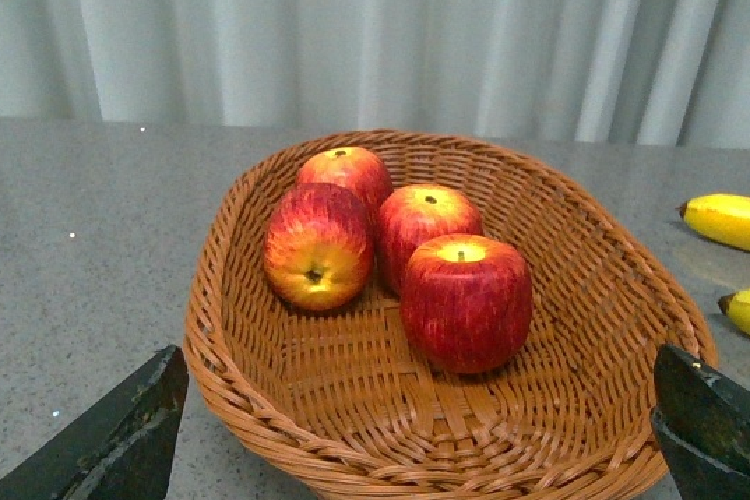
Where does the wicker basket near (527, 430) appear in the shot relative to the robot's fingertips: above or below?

In the shot, the wicker basket near (527, 430) is below the robot's fingertips.

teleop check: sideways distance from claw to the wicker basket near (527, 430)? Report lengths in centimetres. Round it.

Just about 7 cm to the right.

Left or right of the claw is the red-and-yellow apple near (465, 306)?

Easy: right.

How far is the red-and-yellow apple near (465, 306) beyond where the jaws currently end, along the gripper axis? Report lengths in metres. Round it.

0.13 m in the pointing direction.

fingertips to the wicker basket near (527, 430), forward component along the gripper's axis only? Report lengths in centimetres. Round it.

10 cm from the fingertips.

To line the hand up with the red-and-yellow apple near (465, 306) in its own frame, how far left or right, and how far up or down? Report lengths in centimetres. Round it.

The gripper should go 4 cm to the right and 9 cm down.

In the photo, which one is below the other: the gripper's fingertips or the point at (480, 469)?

The point at (480, 469) appears below the gripper's fingertips in the photo.

